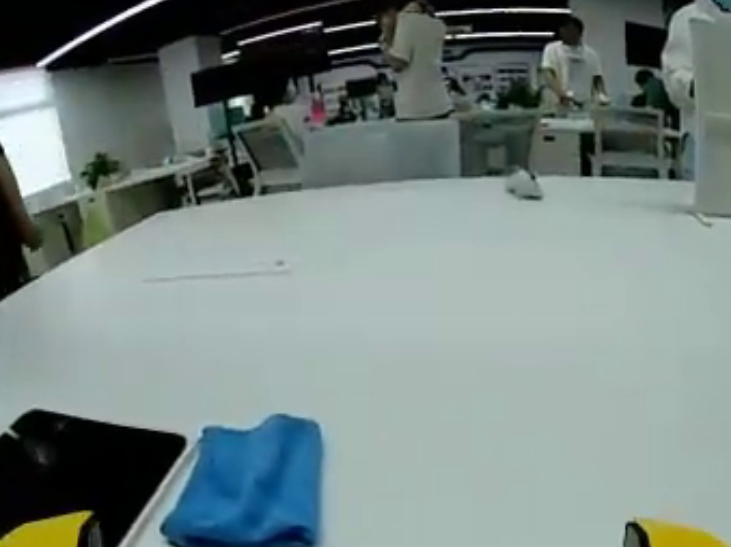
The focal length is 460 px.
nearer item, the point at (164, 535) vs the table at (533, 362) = the point at (164, 535)
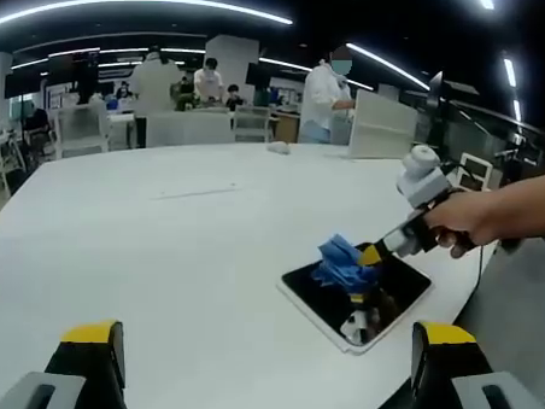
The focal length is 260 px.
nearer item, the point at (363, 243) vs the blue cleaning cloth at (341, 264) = the blue cleaning cloth at (341, 264)
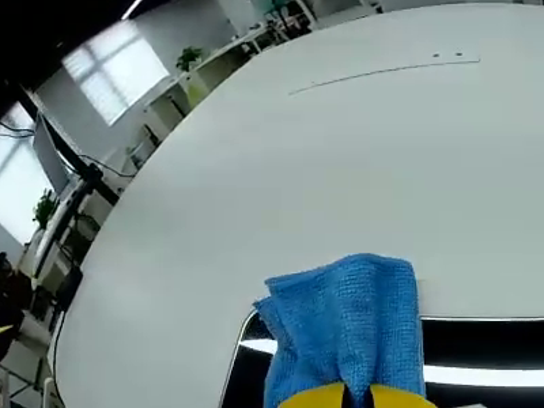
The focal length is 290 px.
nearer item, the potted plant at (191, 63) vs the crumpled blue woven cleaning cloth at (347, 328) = the crumpled blue woven cleaning cloth
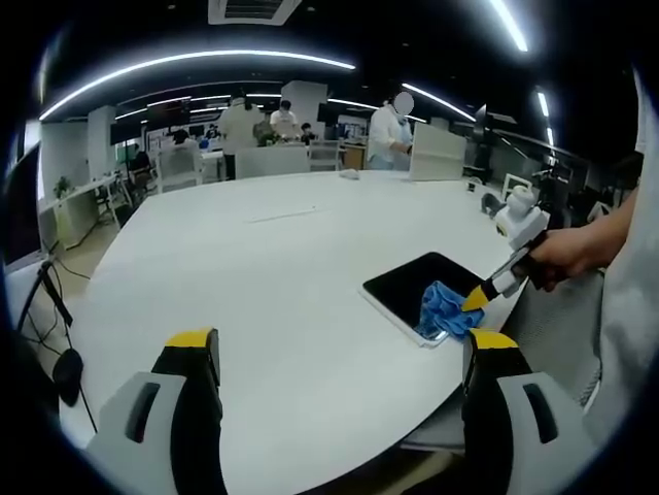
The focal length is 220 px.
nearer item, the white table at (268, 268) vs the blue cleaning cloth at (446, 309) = the blue cleaning cloth
